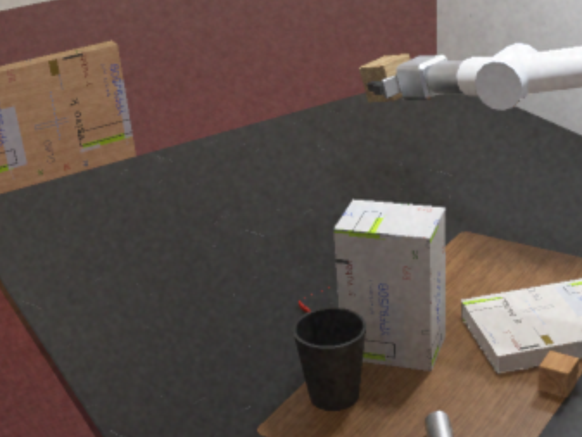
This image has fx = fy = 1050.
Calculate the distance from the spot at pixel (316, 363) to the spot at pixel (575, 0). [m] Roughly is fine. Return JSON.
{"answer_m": 0.8}
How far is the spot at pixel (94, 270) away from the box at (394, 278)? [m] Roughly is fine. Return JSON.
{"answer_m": 0.5}
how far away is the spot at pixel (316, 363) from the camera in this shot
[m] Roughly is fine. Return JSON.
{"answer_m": 1.1}
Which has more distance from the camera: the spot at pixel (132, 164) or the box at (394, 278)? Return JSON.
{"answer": "spot at pixel (132, 164)"}
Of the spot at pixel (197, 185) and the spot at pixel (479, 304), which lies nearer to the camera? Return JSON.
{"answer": "spot at pixel (479, 304)"}
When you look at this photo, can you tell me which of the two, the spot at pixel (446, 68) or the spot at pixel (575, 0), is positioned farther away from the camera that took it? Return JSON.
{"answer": "spot at pixel (575, 0)"}
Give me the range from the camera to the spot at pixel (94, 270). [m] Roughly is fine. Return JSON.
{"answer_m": 1.4}
